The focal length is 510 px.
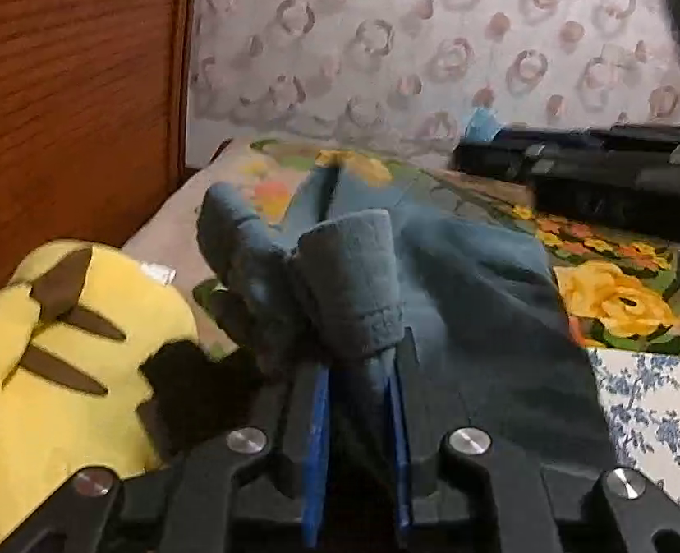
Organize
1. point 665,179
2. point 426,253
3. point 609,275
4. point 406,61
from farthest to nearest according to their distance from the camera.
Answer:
point 406,61, point 609,275, point 426,253, point 665,179

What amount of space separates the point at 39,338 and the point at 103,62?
0.538 m

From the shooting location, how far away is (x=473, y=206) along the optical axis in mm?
1256

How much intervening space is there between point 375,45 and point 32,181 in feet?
5.092

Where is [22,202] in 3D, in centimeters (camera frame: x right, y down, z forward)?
(-45.1, -9.0, 60.9)

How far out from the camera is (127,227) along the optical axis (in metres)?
0.990

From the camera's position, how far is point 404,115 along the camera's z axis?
1.980 m

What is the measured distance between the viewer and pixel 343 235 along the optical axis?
10.9cm

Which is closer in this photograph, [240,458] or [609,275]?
[240,458]

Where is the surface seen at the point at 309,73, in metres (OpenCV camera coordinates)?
(-0.131, -0.815, 1.924)

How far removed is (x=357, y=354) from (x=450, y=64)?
197.7cm

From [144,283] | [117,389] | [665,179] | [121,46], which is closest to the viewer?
[665,179]

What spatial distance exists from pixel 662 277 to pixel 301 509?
131.5cm

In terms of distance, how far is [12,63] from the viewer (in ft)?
1.658

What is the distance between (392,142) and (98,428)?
1.853 m

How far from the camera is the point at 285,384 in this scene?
10.5 cm

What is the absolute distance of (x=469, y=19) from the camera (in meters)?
1.731

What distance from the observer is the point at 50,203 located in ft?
2.236

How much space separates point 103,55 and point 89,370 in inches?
22.47

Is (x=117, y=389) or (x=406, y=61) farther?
(x=406, y=61)

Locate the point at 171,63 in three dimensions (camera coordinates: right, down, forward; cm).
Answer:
(-38.1, -46.0, 100.4)

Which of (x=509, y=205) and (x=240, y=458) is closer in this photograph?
(x=240, y=458)

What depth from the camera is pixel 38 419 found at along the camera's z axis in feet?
1.183
